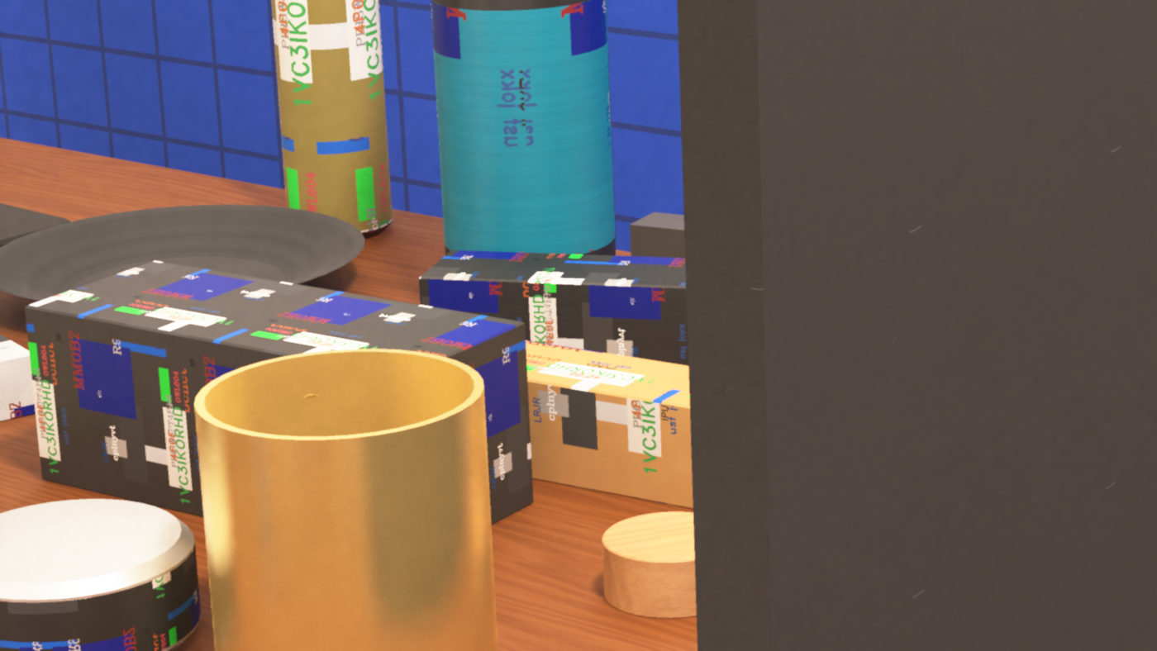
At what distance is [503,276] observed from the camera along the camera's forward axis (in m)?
1.19

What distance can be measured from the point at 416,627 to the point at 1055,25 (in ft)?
1.08

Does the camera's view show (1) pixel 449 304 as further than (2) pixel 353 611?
Yes

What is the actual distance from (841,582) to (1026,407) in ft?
0.25

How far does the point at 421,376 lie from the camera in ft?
3.09

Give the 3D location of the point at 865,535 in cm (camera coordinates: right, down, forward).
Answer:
(6.3, 4.6, 62.3)

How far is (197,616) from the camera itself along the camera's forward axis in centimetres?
95.5

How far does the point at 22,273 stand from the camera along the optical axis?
1.35 metres

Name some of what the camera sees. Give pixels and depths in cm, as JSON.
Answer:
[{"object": "plate", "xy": [180, 241], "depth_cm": 141.5}, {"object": "mug", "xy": [348, 504], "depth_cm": 86.9}]

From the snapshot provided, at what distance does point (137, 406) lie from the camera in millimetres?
1069

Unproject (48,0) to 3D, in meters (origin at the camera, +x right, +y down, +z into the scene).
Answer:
(-0.378, -0.232, 2.039)

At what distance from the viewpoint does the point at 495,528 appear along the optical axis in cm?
104.2

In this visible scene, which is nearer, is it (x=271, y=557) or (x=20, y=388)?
(x=271, y=557)

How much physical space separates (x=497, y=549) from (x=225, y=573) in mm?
150

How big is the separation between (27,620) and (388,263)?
1.651 ft

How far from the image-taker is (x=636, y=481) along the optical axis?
106.2 centimetres

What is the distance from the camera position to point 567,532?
1035 mm

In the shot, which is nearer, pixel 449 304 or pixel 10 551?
pixel 10 551
